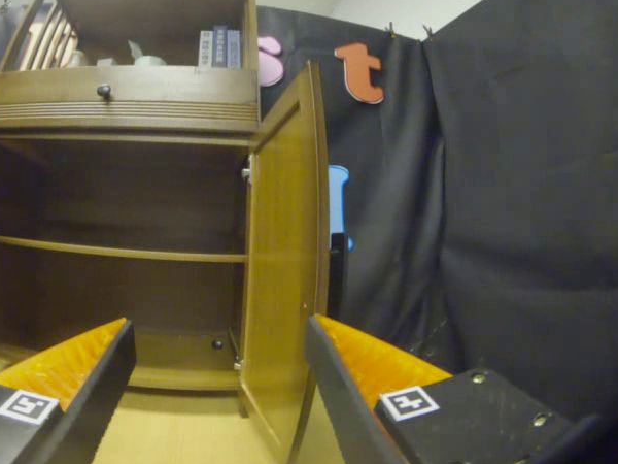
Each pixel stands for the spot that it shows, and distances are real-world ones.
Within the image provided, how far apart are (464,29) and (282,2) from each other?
181.3cm

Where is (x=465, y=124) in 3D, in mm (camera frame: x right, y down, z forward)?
(621, -420, 1101)

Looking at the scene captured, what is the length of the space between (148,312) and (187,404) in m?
0.37

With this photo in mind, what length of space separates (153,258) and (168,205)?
388 millimetres

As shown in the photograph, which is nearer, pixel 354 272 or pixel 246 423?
pixel 246 423

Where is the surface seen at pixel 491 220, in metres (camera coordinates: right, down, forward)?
(0.627, -0.019, 0.998)

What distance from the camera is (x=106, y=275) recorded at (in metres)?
0.81

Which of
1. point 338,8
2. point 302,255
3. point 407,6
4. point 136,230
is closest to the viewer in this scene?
point 302,255

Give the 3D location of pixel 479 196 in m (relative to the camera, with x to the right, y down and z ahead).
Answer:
(0.611, -0.112, 1.051)

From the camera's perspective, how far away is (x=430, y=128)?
47.02 inches

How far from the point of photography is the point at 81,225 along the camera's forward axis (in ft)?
2.56

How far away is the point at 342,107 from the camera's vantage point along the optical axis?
1.11m

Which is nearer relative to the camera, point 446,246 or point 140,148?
point 140,148

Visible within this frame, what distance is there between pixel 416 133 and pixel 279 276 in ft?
3.30

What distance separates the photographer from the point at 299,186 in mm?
349

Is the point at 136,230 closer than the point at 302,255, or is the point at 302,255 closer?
the point at 302,255

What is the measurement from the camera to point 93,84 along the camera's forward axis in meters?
0.47

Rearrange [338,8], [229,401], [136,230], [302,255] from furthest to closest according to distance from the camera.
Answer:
1. [338,8]
2. [136,230]
3. [229,401]
4. [302,255]

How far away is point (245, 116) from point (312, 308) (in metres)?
0.44

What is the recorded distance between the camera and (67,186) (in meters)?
0.76

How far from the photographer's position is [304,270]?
32.9 cm

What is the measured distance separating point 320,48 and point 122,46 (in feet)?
2.50

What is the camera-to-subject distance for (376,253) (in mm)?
1113
